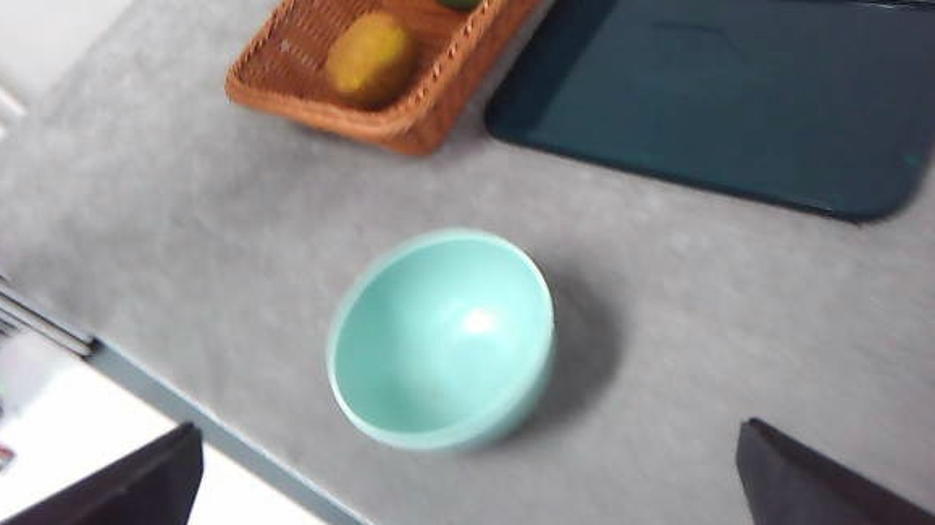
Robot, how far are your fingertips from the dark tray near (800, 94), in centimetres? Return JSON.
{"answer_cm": 37.8}
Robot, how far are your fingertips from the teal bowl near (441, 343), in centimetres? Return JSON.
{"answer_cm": 29.0}
